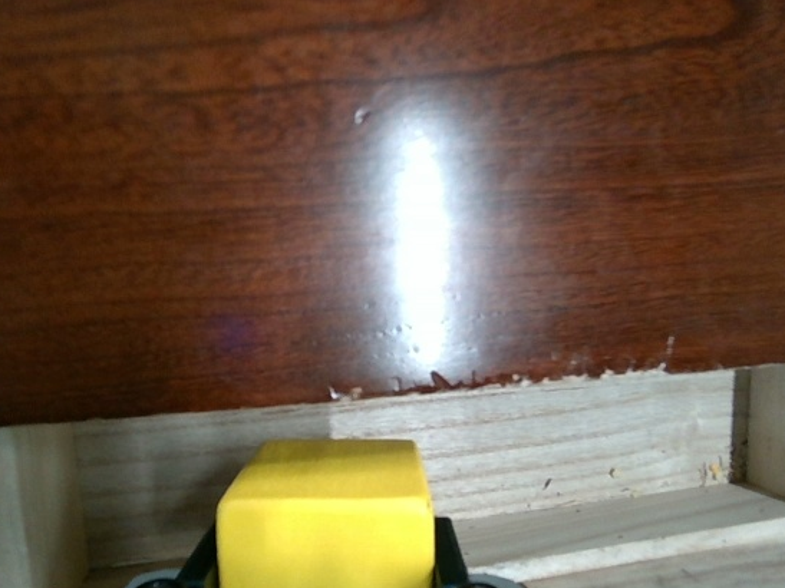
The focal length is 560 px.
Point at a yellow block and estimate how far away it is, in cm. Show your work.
Location: (327, 521)
Endpoints: (218, 563), (432, 563)
Size in pixels = 432 − 218 = 214 px
True size ≈ 4.7 cm
Depth = focal length × true size / size in pixels = 560 × 4.7 / 214 = 12.3 cm
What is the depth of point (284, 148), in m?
0.13
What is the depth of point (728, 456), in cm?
27.3
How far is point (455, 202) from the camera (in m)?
0.14
